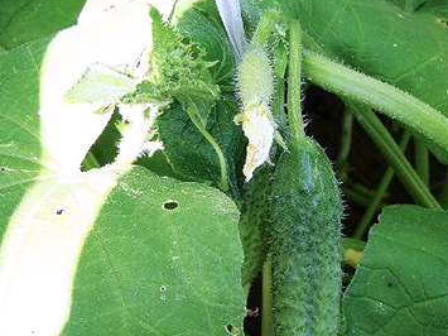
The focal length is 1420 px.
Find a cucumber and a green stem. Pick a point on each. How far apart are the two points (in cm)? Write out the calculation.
Cucumber: pixel (306, 258), depth ≈ 53.9 cm
Green stem: pixel (295, 82), depth ≈ 54.6 cm
Gap in the image plane ≈ 6.7 cm
Depth gap = 54.6 - 53.9 = 0.7 cm
Distance = sqrt(gap in the image plane^2 + depth gap^2) = sqrt(6.7^2 + 0.7^2) = 6.7 cm
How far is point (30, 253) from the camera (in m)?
0.53
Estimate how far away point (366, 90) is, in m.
0.56
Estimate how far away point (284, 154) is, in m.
0.55
